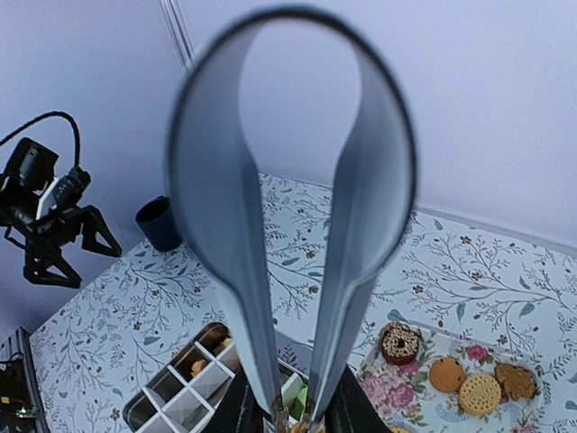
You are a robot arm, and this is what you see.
For pixel (55, 156) versus pixel (90, 64), the deeper object is pixel (90, 64).
For pixel (500, 234) versus pixel (107, 102), the deeper object is pixel (107, 102).
For pixel (114, 145) versus pixel (68, 188), the deeper object is pixel (114, 145).
The estimated distance from pixel (114, 145) to pixel (468, 192) is 74 cm.
Pixel (468, 192) has a depth from the camera of 45 cm.
